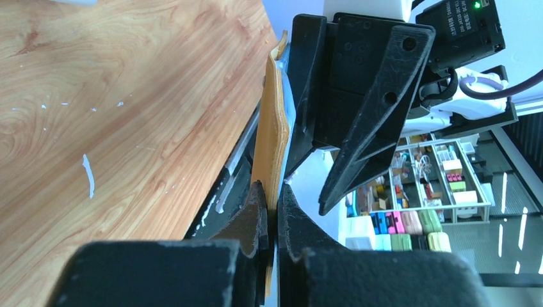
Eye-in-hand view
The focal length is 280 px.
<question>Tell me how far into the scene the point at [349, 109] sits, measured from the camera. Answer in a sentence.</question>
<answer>The camera is 0.209 m from the point at [349, 109].</answer>
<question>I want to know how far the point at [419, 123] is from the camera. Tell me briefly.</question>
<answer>Maybe 0.468 m.</answer>
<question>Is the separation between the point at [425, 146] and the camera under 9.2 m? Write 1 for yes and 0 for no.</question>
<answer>1</answer>
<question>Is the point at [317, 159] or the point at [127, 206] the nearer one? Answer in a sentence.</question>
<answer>The point at [127, 206] is the nearer one.</answer>
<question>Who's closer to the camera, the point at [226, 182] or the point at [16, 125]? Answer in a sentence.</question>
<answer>The point at [16, 125] is closest.</answer>
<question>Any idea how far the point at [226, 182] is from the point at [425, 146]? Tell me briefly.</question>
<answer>Best guess: 5.252 m.</answer>
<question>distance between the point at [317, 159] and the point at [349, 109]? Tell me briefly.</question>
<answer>Roughly 0.574 m.</answer>
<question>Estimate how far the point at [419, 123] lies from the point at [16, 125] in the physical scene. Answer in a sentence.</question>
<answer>I get 0.504 m.</answer>
